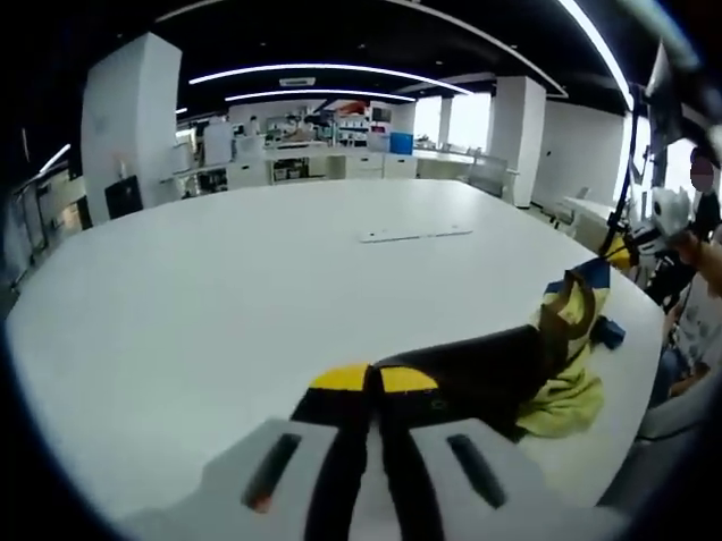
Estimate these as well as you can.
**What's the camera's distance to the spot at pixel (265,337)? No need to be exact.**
0.27 meters

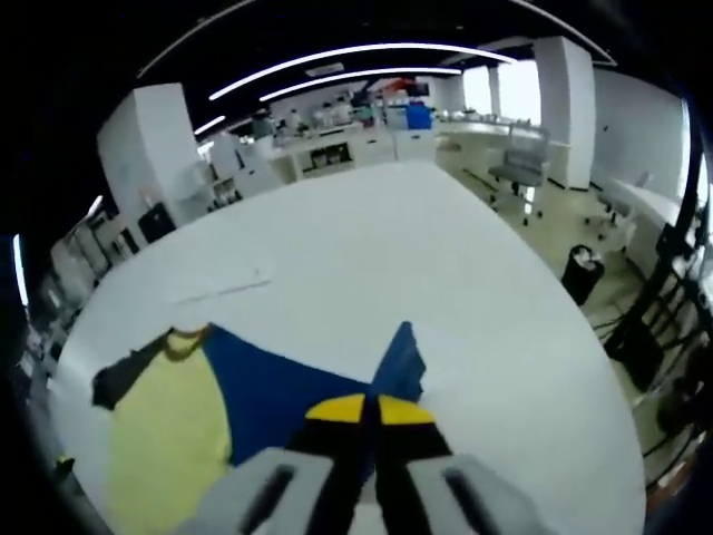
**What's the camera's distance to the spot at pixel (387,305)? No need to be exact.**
0.31 meters

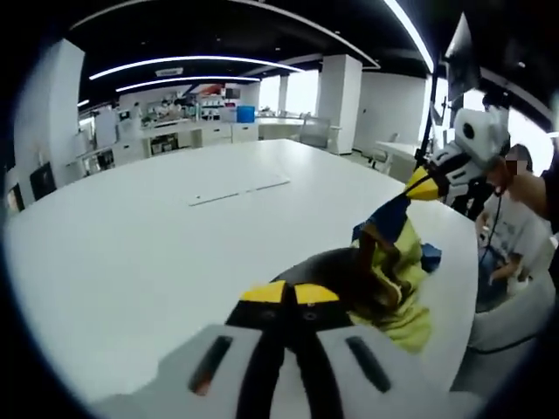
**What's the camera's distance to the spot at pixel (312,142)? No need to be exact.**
2.77 meters

